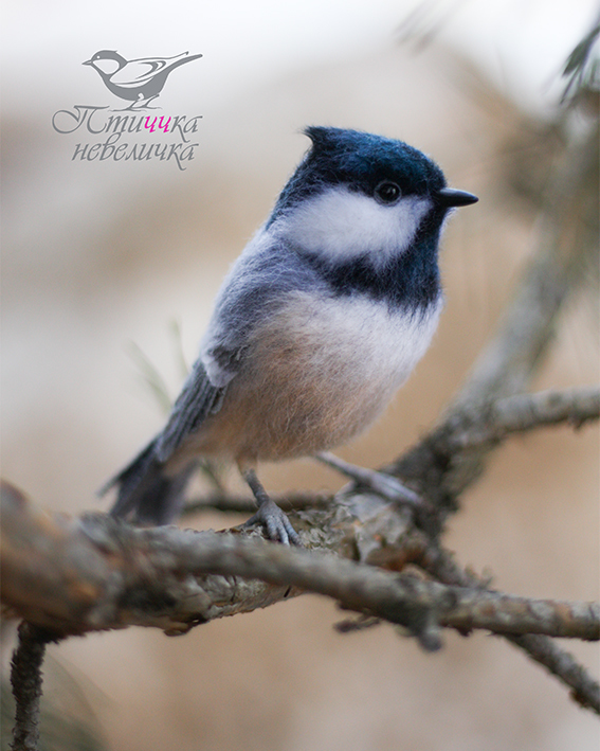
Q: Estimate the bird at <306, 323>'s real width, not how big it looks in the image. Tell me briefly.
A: Looks like 40 mm.
